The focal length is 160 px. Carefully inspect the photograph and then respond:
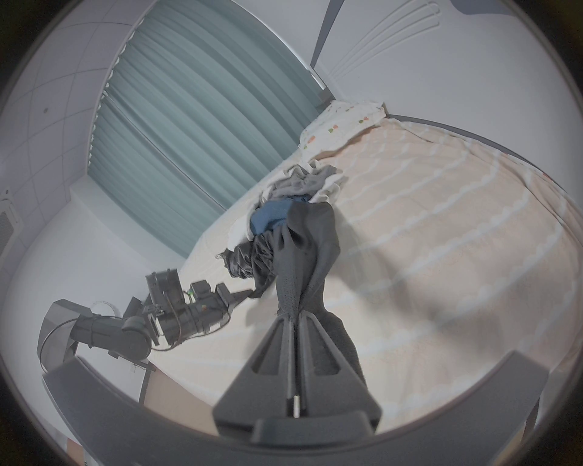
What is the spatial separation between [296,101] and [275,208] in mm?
1382

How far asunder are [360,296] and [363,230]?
0.424 ft

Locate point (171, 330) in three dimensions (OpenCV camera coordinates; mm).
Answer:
(-192, 156, 190)

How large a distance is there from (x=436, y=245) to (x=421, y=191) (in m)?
0.123

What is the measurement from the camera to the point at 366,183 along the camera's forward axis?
363mm

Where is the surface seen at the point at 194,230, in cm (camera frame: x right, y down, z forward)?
(-151.3, -3.8, 224.3)

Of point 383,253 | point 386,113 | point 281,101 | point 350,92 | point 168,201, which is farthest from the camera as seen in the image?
point 168,201

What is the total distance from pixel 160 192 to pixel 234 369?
2459 millimetres

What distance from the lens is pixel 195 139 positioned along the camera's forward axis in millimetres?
1379

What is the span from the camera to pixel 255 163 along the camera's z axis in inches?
62.46

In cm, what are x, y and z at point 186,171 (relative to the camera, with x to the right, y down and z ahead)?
(-126.2, -74.4, 161.5)

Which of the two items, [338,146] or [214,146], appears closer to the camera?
[338,146]

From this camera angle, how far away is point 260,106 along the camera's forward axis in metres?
1.214

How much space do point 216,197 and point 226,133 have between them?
2.664 ft

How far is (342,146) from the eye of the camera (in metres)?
0.567

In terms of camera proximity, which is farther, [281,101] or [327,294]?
[281,101]

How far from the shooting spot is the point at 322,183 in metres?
0.435

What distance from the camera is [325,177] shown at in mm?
446

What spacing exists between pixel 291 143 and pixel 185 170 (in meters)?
1.289

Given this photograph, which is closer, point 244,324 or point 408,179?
point 408,179

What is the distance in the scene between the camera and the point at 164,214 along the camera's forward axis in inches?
80.08

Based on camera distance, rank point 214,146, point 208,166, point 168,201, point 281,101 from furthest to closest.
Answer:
point 168,201
point 208,166
point 214,146
point 281,101

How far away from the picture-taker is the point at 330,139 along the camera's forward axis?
1.887 ft
